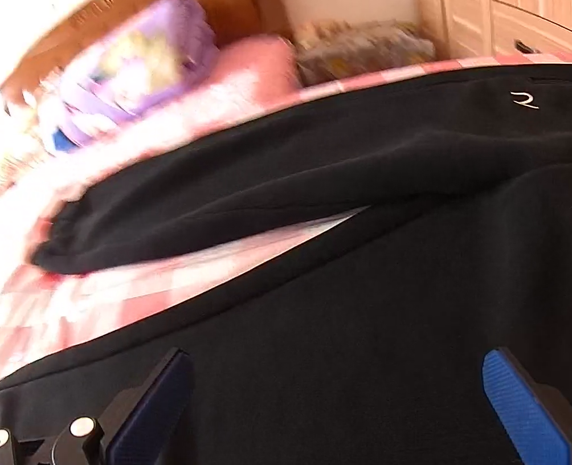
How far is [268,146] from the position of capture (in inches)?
14.64

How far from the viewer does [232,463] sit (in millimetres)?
161

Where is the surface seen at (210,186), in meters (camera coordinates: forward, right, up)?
(0.360, -0.079, 0.048)

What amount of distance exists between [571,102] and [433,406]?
337 mm

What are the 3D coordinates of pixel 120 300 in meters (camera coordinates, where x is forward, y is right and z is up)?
(0.306, -0.160, -0.061)

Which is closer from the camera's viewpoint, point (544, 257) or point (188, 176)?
point (544, 257)

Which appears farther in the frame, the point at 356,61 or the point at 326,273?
the point at 356,61

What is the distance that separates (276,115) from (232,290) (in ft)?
0.790

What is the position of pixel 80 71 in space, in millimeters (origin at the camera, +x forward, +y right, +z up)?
(1077, -809, 615)

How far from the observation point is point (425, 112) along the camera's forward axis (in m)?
0.321

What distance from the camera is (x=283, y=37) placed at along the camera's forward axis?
145.5cm

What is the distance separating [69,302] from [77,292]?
0.015 meters

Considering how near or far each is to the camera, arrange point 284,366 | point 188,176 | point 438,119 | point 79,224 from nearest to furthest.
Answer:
1. point 284,366
2. point 438,119
3. point 188,176
4. point 79,224

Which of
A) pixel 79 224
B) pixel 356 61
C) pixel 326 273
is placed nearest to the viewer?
pixel 326 273

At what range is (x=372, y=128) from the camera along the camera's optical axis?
33.1cm

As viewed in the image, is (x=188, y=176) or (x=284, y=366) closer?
(x=284, y=366)

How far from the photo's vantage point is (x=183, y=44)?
106.5 centimetres

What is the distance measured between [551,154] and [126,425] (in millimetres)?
299

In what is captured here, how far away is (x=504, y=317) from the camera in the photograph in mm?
161

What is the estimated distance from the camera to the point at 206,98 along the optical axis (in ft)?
3.296

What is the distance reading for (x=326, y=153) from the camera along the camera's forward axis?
0.328 meters

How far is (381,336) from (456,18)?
50.67 inches

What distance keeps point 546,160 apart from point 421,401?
0.657 ft
